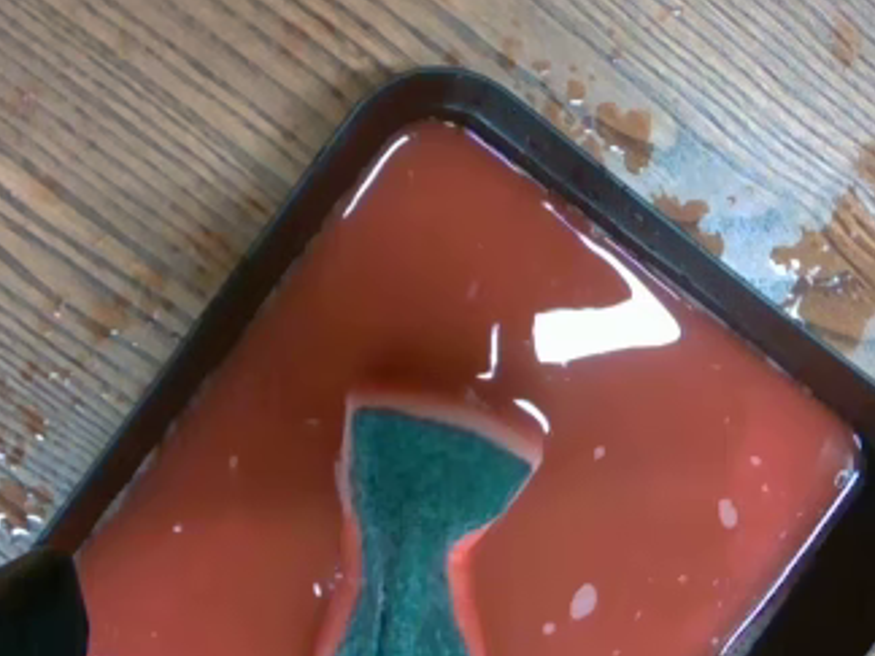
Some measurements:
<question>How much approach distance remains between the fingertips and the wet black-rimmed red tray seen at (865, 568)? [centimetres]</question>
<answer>12.0 cm</answer>
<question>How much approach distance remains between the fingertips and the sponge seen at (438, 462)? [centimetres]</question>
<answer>10.9 cm</answer>
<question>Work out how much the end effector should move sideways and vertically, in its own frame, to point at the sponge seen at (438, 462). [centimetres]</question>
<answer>1.8 cm to the left, then 6.5 cm down</answer>
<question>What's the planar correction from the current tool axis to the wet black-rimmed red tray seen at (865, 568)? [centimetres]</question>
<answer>10.3 cm to the right, then 11.1 cm down</answer>
